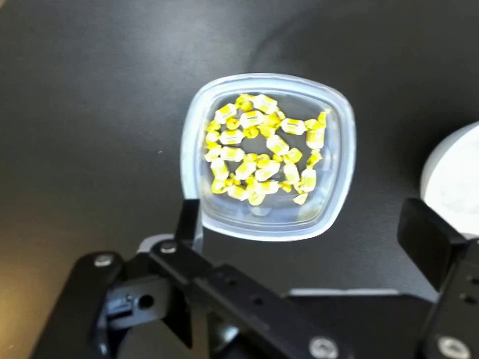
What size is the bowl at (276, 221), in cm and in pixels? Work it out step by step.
Actual size ≈ 19.6 cm
Edges: (181, 149), (353, 165)
Apparent size = √((353 − 181)² + (165 − 149)²) = 173 px
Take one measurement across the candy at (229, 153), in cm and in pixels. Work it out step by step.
Actual size ≈ 2.8 cm
Edges: (220, 152), (244, 155)
Apparent size = √((244 − 220)² + (155 − 152)²) = 24 px
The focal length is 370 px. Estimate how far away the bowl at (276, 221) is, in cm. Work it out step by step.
Distance = focal length × actual size ÷ apparent size = 370 × 19.6 ÷ 173 = 41.9 cm
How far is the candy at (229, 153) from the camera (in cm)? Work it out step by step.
Distance = focal length × actual size ÷ apparent size = 370 × 2.8 ÷ 24 = 43.2 cm
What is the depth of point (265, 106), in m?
0.405
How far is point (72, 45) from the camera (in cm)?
42.8
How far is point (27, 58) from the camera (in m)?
0.439
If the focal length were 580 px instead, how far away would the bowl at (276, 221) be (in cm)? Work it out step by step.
Distance = focal length × actual size ÷ apparent size = 580 × 19.6 ÷ 173 = 65.7 cm
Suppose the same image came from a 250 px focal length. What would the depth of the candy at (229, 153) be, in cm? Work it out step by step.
Distance = focal length × actual size ÷ apparent size = 250 × 2.8 ÷ 24 = 29.2 cm
